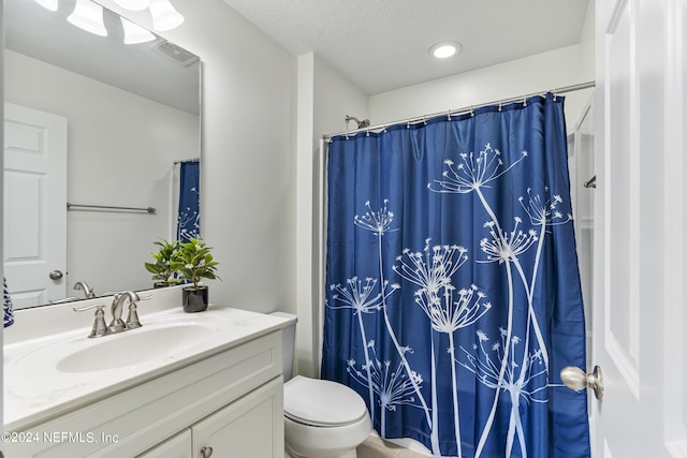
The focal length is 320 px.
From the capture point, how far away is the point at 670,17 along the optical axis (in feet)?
1.30

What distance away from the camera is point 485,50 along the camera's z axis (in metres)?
2.00

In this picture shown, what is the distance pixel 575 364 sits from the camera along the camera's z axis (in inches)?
54.5

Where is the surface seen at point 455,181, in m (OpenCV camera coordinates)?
(0.60, -0.25, 1.68)

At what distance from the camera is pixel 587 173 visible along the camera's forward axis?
1.47 meters

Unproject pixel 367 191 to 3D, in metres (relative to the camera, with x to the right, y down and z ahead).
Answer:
(0.15, -0.23, 1.94)

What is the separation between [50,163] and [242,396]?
40.2 inches

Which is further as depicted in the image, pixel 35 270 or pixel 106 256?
pixel 106 256

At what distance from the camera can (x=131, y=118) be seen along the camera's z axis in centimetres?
130

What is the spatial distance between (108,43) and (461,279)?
1.88 metres

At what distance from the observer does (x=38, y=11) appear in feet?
3.51

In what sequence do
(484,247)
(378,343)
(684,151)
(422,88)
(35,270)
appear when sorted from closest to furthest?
(684,151) → (35,270) → (484,247) → (378,343) → (422,88)

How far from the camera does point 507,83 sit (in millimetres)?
2135

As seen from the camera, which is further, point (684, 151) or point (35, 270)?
point (35, 270)

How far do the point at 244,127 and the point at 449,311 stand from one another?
148cm

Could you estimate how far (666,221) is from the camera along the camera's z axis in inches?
15.7

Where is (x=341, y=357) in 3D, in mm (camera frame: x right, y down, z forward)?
(-10, 809, 1980)

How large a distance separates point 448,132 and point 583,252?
912 mm

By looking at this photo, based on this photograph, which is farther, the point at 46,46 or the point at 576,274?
the point at 576,274

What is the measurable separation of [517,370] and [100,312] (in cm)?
175

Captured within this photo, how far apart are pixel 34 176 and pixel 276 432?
48.2 inches

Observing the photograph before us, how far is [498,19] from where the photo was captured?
1.71 m

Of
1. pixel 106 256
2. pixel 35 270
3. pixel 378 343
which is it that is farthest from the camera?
pixel 378 343
